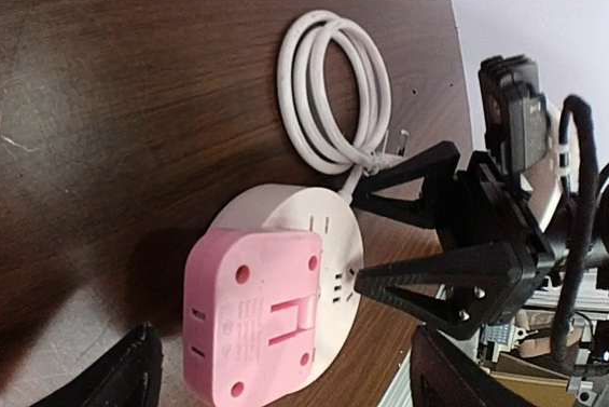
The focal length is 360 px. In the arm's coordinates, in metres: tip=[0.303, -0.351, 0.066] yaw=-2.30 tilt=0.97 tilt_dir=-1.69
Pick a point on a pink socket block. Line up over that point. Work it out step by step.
Pink socket block: pixel (252, 288)
Going straight down, the gripper lands at: (243, 331)
Gap right in the picture ≈ 0.004 m
Gap up in the picture ≈ 0.014 m
Picture right, in the arm's axes = (cos(yaw), sin(yaw)) = (cos(-2.30), sin(-2.30)) = (-0.666, -0.746)
Picture up, in the arm's axes = (-sin(yaw), cos(yaw)) = (0.746, -0.666)
Move = gap right × picture right + gap up × picture up = 0.004 × (-0.666, -0.746) + 0.014 × (0.746, -0.666) = (0.008, -0.012) m
New position = tip + move = (0.303, -0.351) + (0.008, -0.012) = (0.311, -0.363) m
Distance to move = √(0.008² + (-0.012)²) = 0.014 m
Lined up to begin with (within 0.02 m)? 0.014 < 0.02, so yes
